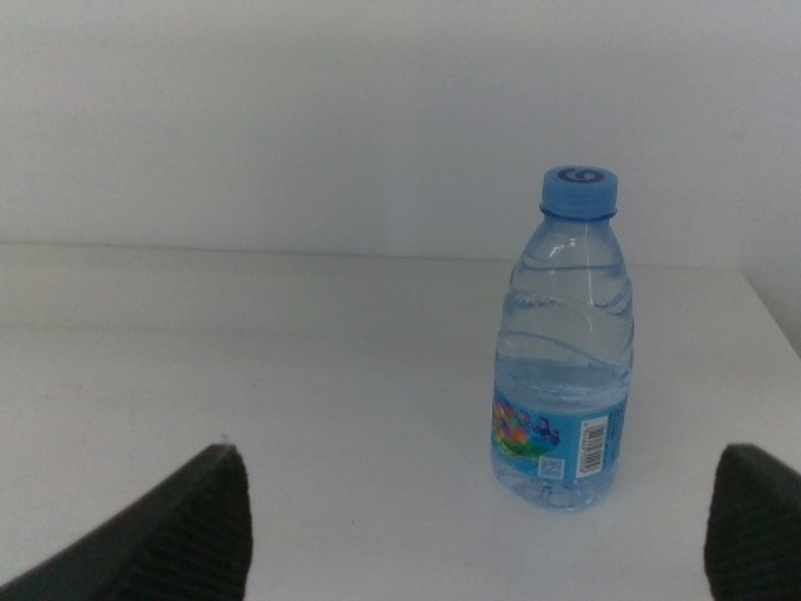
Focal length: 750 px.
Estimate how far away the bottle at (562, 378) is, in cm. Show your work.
Real size ≈ 16.8 cm
Endpoints: (556, 510), (572, 168)
Size in the image = √((572 - 556)² + (510 - 168)²) = 342 px
Distance from the camera = focal length · real size / size in the image = 750 · 16.8 / 342 = 36.8 cm
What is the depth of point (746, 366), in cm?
51.4
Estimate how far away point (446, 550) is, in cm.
36.3
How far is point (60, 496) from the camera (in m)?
0.39
